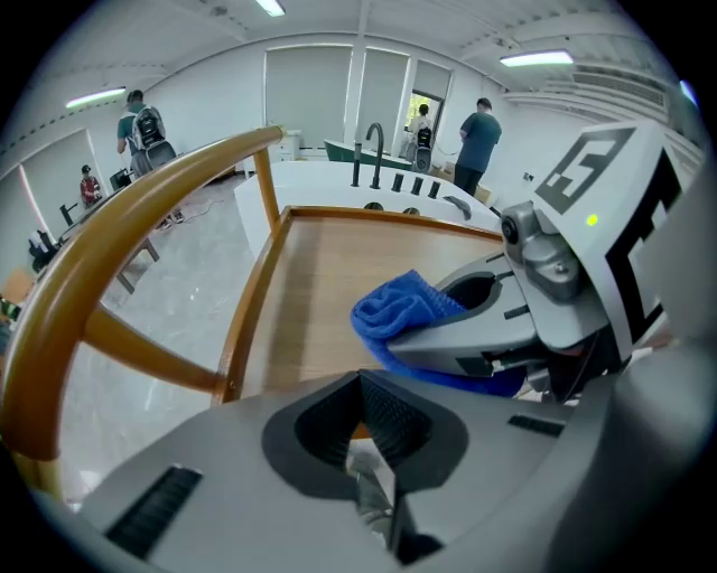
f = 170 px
- Could you estimate how far the cloth at pixel (x=398, y=313) is from the camera, in centimetres? Round it. Reply in plain English.
- About 12 centimetres from the camera.
- Which object, the point at (x=272, y=149) or the point at (x=251, y=289), has more distance to the camera? Reply in plain English.
- Farther: the point at (x=272, y=149)
- In this picture, how far from the camera is the point at (x=210, y=297), in centimetres? Round it. Reply in plain English.
- Close to 91 centimetres.
- For my depth test, please say which of the point at (x=359, y=181) and the point at (x=263, y=362) is the farther object. Reply in plain English.
- The point at (x=359, y=181).
